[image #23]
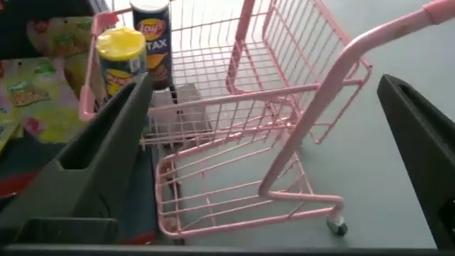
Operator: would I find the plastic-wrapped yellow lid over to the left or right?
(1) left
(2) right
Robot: (1)
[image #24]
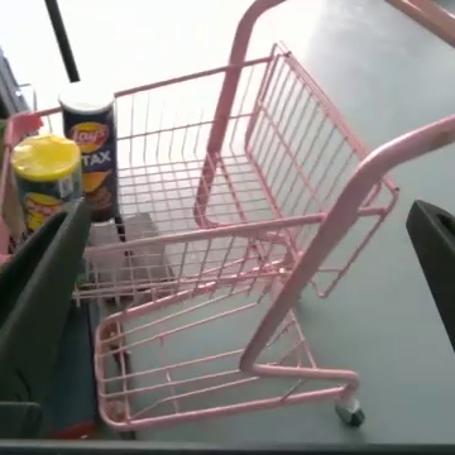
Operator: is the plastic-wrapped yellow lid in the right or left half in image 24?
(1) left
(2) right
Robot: (1)
